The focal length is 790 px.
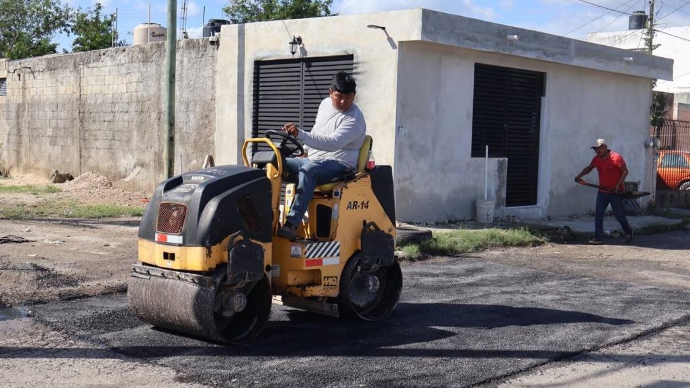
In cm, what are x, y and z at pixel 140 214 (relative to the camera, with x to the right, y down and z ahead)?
(-378, 38, 1456)

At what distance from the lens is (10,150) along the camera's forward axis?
23.0m

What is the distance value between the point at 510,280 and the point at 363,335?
3467 millimetres

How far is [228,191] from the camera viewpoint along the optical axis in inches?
231

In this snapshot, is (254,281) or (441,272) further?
(441,272)

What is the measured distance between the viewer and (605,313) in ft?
25.4

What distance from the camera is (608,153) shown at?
43.7ft

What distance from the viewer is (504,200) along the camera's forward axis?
1539 cm

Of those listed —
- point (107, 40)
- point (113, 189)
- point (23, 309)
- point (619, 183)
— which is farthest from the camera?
point (107, 40)

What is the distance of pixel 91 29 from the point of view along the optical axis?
115 ft

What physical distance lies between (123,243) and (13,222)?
2681 mm

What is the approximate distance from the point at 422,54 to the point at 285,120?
3.14m

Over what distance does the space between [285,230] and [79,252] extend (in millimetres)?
4858

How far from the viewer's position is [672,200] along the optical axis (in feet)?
65.7

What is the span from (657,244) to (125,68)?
12.3 metres

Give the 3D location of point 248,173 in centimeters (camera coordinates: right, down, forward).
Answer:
(-75, -16, 613)

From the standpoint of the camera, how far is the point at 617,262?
11461 millimetres

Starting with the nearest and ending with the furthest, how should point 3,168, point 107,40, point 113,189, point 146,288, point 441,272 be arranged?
point 146,288
point 441,272
point 113,189
point 3,168
point 107,40

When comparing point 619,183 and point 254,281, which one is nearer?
point 254,281

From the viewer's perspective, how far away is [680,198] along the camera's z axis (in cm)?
2028

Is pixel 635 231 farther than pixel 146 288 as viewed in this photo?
Yes

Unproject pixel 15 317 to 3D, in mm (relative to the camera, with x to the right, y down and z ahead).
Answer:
(-2887, 1078, 6922)

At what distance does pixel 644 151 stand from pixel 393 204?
1342cm
